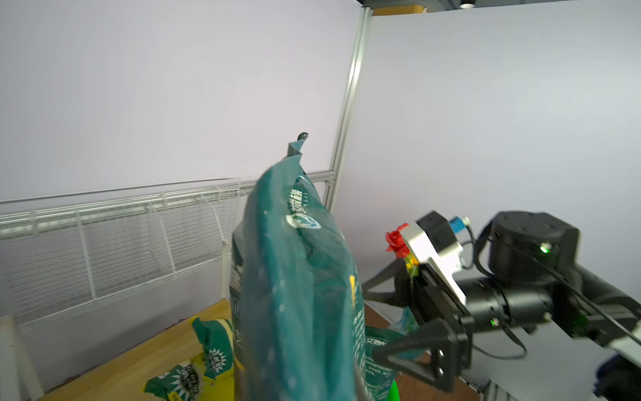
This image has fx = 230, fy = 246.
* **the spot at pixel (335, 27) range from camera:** 73.8 cm
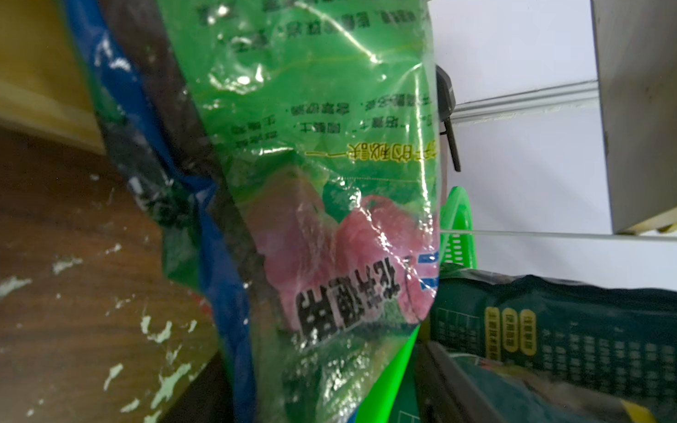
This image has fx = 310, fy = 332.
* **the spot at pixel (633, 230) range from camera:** 18.0 cm
